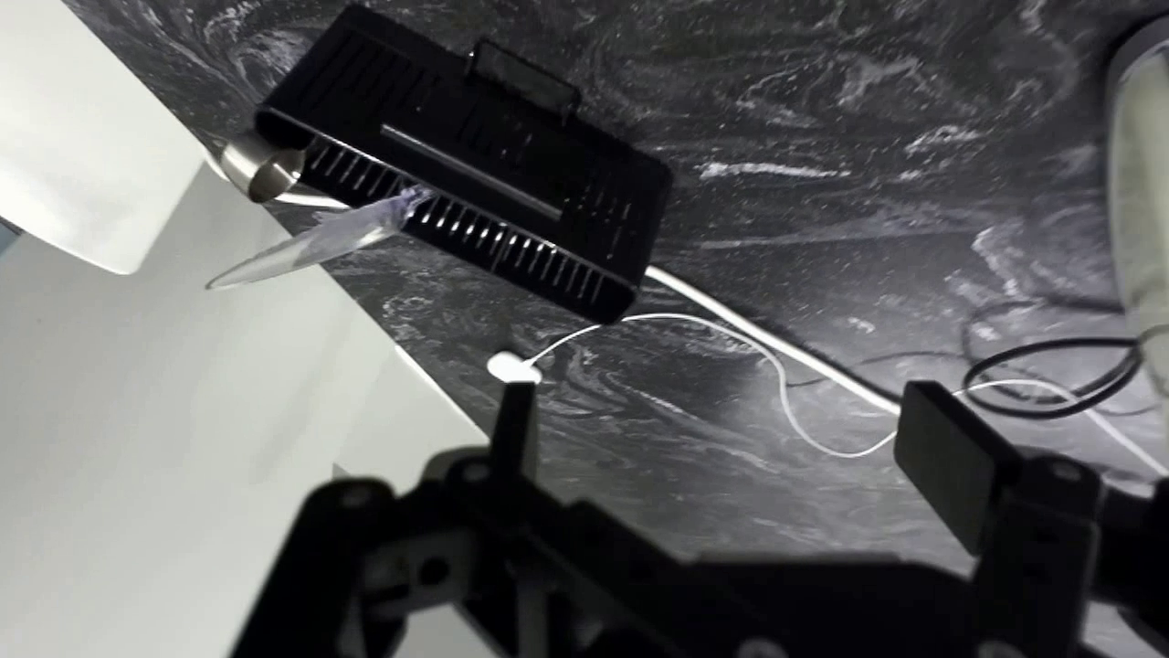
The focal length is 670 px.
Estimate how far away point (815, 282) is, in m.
0.551
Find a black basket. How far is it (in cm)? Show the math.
Position in the image: (404, 112)
Edge pixels: (297, 64), (655, 237)
Size in the image = √((655 - 297)² + (237 - 64)²) = 398 px
Actual size ≈ 25.2 cm
Depth = focal length · actual size / size in the image = 670 · 25.2 / 398 = 42.4 cm
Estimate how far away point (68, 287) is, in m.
1.343
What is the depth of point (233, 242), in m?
1.184
